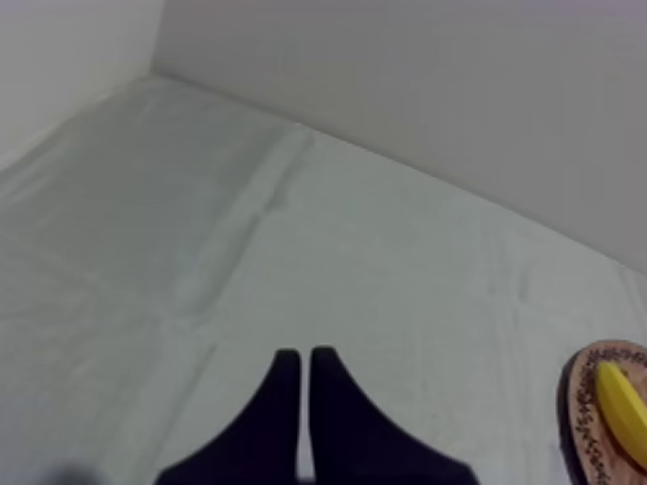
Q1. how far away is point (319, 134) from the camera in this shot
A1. Looks like 65.9 centimetres.

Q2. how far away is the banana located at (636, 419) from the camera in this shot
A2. Looks like 35.5 centimetres.

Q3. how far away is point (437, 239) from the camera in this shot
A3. Looks like 55.4 centimetres.

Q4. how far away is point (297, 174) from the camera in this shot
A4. Looks like 56.2 centimetres.

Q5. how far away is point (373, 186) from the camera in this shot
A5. Looks like 59.6 centimetres.

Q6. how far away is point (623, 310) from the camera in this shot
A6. Looks like 58.2 centimetres.

